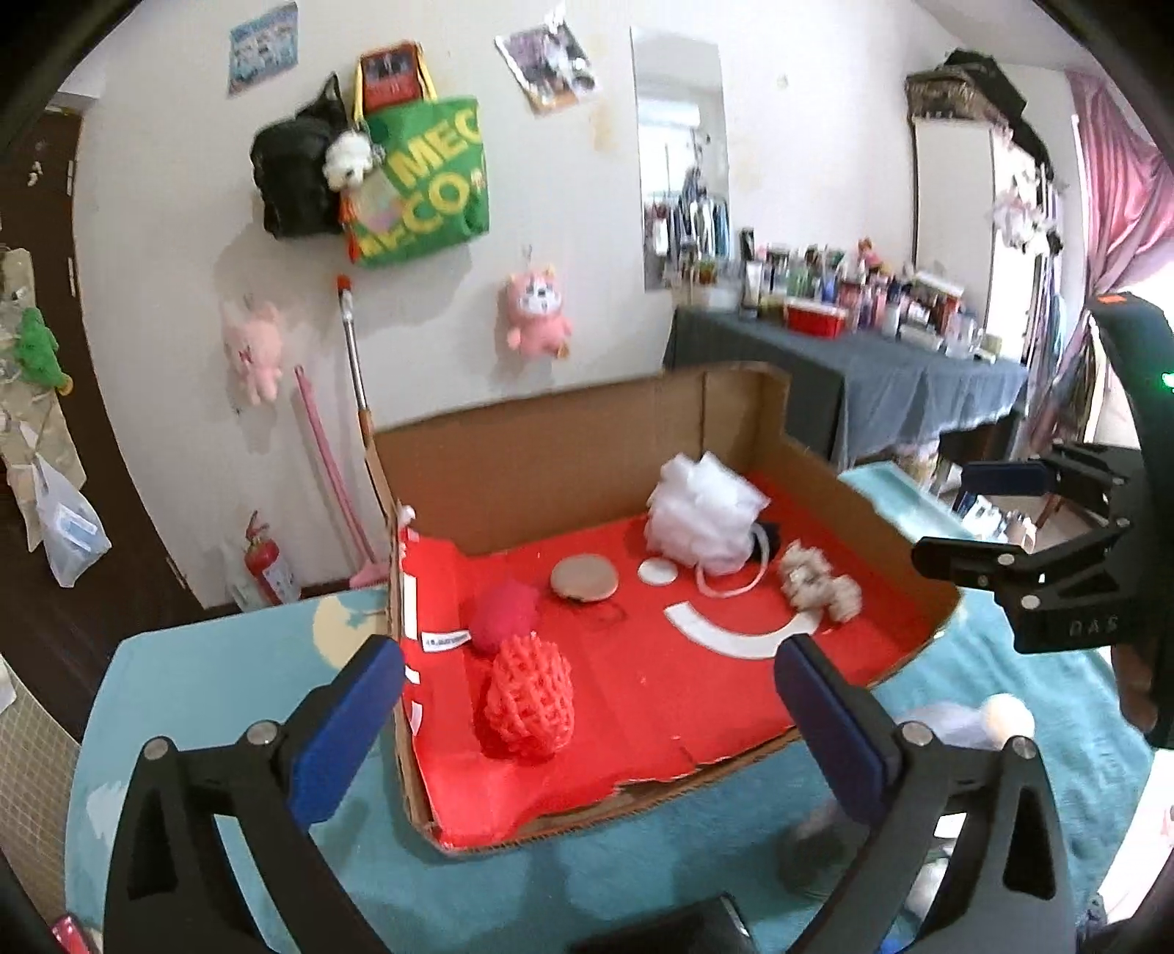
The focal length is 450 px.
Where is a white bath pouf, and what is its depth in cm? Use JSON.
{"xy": [701, 514], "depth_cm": 34.8}
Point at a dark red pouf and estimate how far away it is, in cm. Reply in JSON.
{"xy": [503, 615], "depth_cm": 30.3}
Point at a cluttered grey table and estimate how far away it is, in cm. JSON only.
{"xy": [844, 368], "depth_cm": 74.8}
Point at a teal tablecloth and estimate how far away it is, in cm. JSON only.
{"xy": [221, 661], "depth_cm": 29.3}
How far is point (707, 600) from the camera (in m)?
0.339
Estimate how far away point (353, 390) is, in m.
1.069
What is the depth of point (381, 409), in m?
1.139
